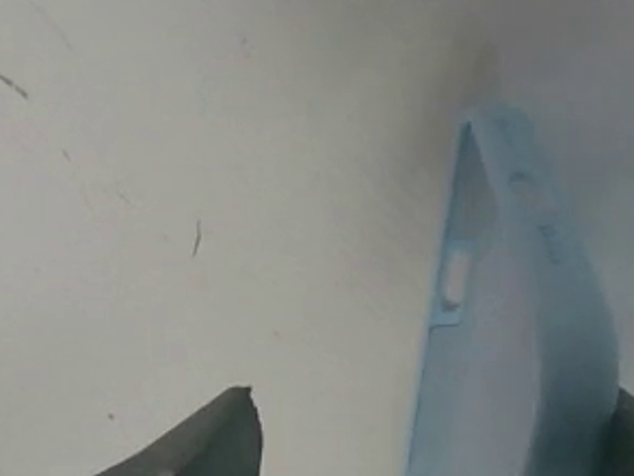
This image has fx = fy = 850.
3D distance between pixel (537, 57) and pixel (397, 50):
33 mm
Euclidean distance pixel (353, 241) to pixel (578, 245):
102 mm
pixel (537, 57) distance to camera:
177 mm
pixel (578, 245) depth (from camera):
130 mm
